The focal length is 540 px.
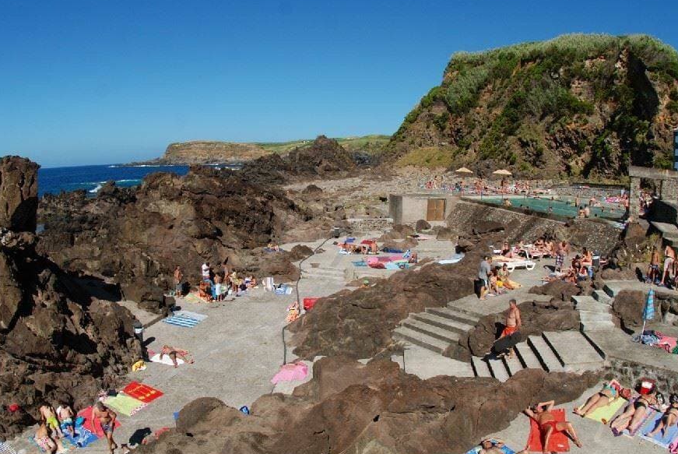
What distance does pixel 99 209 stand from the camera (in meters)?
37.6

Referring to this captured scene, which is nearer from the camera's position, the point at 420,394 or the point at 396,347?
the point at 420,394

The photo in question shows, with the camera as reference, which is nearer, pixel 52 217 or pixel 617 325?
pixel 617 325

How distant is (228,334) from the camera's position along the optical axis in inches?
629

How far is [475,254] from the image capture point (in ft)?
63.5

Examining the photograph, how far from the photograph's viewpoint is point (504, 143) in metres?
46.8

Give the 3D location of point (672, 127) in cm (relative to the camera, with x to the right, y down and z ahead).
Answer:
(2040, -609, 3360)

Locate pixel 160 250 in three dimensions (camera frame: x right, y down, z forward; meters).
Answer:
(-7.46, 0.98, 22.13)

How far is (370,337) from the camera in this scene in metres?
13.9

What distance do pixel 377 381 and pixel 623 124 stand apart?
34146mm

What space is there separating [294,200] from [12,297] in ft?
87.0

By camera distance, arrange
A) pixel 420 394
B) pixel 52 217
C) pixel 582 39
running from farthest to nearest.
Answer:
pixel 582 39 > pixel 52 217 > pixel 420 394

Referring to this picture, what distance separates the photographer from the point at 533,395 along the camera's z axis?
10225 mm

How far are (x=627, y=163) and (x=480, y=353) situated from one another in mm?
29300

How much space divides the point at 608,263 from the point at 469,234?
895 centimetres

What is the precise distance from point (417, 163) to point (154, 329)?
42013 mm

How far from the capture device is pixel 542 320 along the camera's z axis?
12.6m

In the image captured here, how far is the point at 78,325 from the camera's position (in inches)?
527

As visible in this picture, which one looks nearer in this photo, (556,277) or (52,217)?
(556,277)

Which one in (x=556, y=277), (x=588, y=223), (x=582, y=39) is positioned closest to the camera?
(x=556, y=277)

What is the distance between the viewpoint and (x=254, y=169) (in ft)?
199

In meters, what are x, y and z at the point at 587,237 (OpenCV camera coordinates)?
(9.59, 0.43, 21.03)

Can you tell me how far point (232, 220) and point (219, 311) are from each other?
9.09 meters
